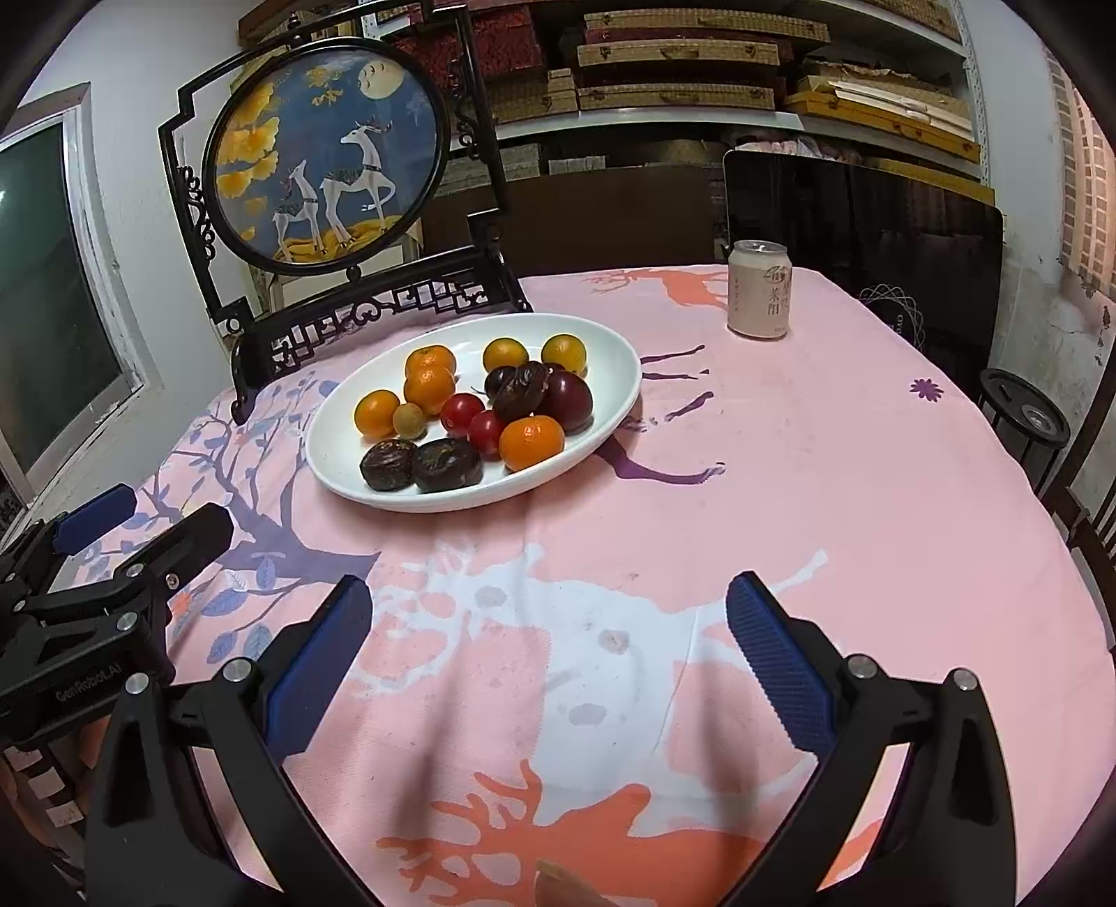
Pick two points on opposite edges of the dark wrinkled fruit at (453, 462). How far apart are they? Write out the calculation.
Actual size ≈ 4.1 cm
Opposite edges: (413, 471), (480, 457)
Size in the image = sqrt((480 - 413)^2 + (471 - 457)^2) = 68 px
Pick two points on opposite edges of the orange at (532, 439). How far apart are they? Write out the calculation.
Actual size ≈ 3.8 cm
Opposite edges: (499, 453), (561, 428)
Size in the image = sqrt((561 - 499)^2 + (453 - 428)^2) = 67 px
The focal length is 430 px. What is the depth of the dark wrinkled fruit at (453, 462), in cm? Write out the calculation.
Distance from the camera = focal length * actual size / size in the image = 430 * 4.1 / 68 = 25.9 cm
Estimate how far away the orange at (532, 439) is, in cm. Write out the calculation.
Distance from the camera = focal length * actual size / size in the image = 430 * 3.8 / 67 = 24.4 cm
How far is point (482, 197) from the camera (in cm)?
104.6
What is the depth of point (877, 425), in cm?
24.8
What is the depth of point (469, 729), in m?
0.150
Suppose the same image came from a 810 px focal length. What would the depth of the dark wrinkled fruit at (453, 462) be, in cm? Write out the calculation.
Distance from the camera = focal length * actual size / size in the image = 810 * 4.1 / 68 = 48.8 cm
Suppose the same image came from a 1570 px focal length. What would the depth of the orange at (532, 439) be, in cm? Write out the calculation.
Distance from the camera = focal length * actual size / size in the image = 1570 * 3.8 / 67 = 89.0 cm
